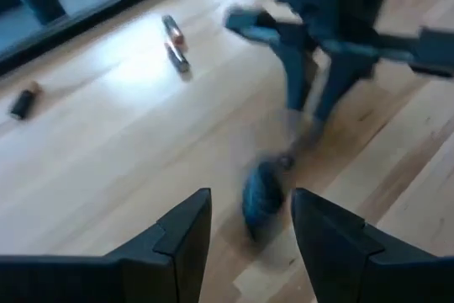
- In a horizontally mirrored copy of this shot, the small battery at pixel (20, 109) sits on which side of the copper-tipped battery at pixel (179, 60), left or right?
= right
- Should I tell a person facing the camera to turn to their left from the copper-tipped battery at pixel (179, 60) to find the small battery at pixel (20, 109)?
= no
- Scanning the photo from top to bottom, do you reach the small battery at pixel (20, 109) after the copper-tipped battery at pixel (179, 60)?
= yes
